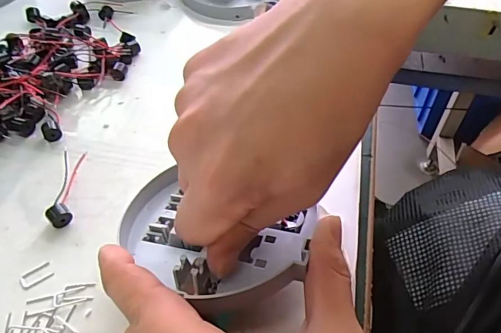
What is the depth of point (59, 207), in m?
0.251
